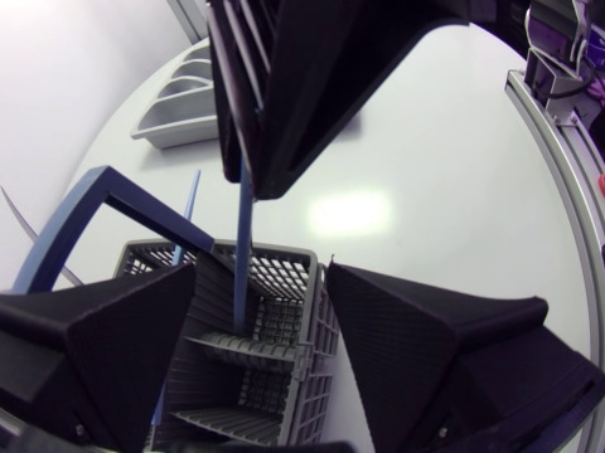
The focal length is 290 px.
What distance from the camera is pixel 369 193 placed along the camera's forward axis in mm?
301

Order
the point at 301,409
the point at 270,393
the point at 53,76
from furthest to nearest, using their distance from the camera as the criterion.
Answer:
the point at 53,76
the point at 270,393
the point at 301,409

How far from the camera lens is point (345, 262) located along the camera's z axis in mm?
271

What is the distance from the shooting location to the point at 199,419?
130 mm

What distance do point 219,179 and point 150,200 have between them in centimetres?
25.6

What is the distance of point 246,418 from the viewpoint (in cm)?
16.3

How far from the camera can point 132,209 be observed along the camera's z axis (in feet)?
0.356

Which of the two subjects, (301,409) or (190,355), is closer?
(301,409)

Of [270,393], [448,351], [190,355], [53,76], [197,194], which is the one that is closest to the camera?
[448,351]

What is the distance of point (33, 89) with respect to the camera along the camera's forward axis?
14.64 inches

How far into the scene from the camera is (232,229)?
1.053 ft

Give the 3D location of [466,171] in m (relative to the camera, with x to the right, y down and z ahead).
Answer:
(0.189, -0.057, 0.282)

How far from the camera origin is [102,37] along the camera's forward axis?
1.796 feet

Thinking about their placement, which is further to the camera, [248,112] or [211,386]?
[211,386]

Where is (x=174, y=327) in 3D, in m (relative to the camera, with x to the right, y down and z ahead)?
(-0.039, 0.033, 0.080)

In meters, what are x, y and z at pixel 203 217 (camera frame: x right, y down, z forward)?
(-0.123, -0.011, 0.341)

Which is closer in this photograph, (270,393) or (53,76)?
(270,393)

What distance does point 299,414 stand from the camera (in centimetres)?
11.8

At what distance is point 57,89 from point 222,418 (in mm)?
763

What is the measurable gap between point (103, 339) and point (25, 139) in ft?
2.225

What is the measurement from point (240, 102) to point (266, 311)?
22.0 cm

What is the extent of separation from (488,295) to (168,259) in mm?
278

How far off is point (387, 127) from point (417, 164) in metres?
0.069
